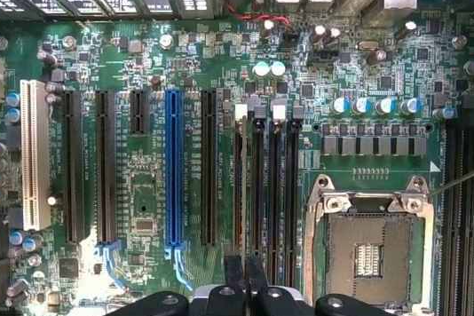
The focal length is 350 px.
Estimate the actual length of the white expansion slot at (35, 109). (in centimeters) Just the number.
8.3

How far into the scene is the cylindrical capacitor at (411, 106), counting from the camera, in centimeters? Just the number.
19.5

